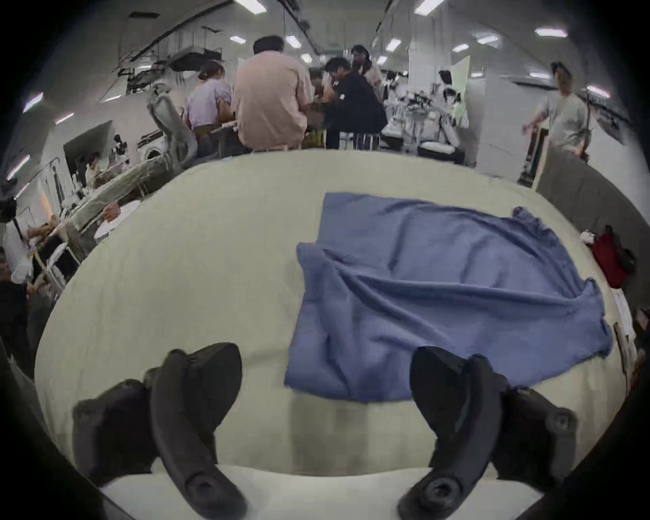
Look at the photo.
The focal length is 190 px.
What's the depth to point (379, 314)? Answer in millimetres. 186
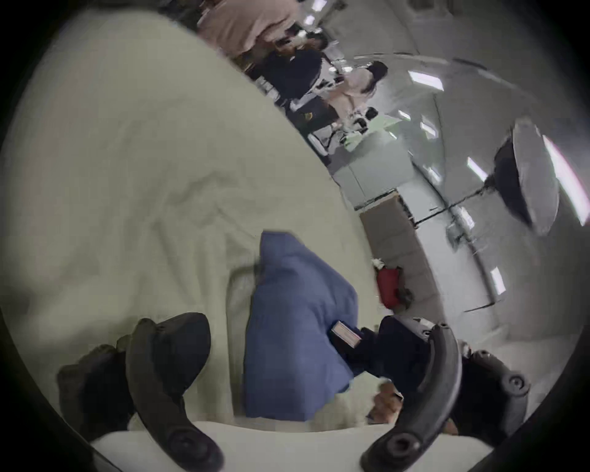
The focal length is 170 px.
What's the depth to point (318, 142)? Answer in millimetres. 2766
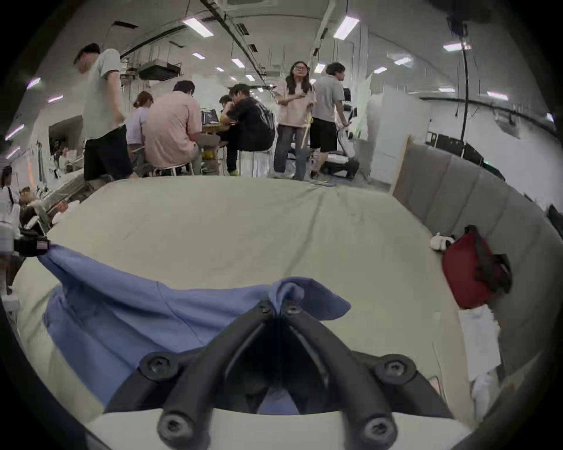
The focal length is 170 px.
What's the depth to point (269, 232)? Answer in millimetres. 479
